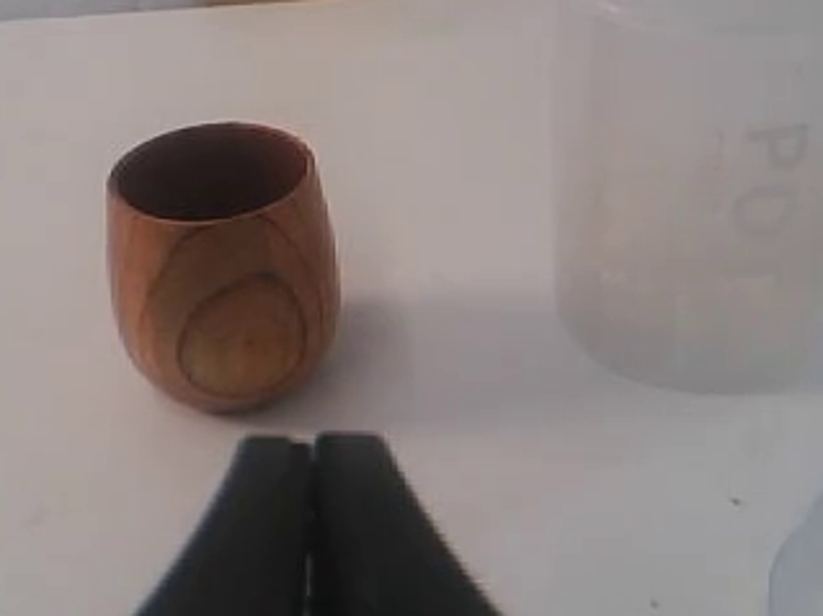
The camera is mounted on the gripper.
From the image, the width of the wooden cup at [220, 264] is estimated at 2.8in.
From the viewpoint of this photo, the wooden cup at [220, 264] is 14.7in away.
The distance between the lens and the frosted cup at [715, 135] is 14.2in.
